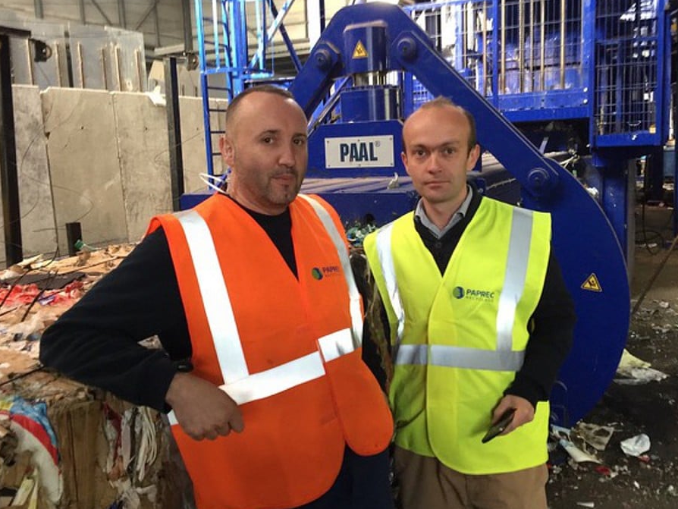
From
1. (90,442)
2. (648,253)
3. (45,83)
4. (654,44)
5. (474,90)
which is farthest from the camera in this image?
(45,83)

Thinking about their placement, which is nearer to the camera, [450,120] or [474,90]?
[450,120]

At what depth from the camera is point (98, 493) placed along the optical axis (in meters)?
1.65

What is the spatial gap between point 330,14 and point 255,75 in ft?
35.1

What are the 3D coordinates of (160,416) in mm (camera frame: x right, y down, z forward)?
(-547, 495, 1876)

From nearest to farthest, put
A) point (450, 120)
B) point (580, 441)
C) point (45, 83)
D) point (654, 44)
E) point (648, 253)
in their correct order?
point (450, 120), point (580, 441), point (654, 44), point (648, 253), point (45, 83)

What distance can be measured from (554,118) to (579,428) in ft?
13.7

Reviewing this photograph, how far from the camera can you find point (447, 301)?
1926 millimetres

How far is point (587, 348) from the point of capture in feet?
9.86

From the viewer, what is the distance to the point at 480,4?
7.30 meters

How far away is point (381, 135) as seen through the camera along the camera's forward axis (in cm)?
367

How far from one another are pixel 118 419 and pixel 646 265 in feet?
27.4

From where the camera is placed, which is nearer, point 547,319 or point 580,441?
point 547,319

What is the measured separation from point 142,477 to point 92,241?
8317 mm

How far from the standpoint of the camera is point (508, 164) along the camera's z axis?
2972 millimetres

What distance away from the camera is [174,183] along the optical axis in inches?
304

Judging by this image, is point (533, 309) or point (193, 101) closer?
point (533, 309)

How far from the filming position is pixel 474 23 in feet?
23.9

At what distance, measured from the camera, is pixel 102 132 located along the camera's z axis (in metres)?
9.35

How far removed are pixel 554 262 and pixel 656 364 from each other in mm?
3502

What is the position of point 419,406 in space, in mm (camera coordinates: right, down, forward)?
(264, 502, 2020)

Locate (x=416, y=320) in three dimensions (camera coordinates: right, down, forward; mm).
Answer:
(255, 216, 2008)

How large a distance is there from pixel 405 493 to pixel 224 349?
1022 mm
